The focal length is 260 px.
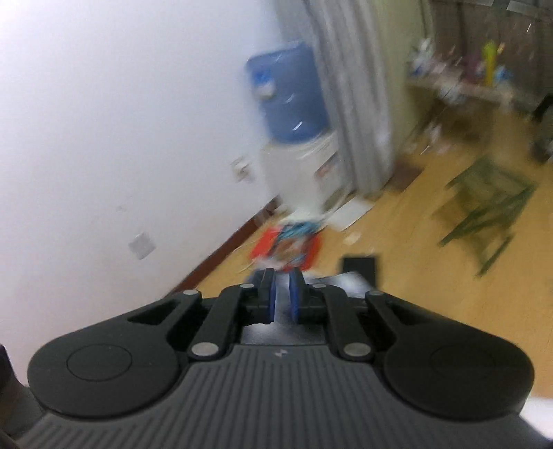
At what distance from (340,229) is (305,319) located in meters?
1.111

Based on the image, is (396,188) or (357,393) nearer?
(357,393)

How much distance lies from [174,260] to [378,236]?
0.959 metres

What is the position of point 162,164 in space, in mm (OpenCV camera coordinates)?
(-496, -218, 963)

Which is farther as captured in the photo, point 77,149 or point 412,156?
point 412,156

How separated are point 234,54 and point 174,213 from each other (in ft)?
2.530

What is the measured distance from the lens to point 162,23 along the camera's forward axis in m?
0.700

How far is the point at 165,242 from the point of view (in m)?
1.093

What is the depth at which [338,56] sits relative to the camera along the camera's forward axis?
91.1cm

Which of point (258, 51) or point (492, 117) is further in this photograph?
point (492, 117)

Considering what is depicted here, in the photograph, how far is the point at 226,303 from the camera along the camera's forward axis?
0.082 m

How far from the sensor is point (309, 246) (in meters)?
1.100

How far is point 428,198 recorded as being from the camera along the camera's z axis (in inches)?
44.97

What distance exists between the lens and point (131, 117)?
798 millimetres

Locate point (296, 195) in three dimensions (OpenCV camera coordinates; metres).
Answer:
(0.072, -0.114, 1.331)

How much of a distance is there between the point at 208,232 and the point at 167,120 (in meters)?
0.580

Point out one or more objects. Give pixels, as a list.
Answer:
- green folding stool [490, 214]

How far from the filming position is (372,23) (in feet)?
2.668
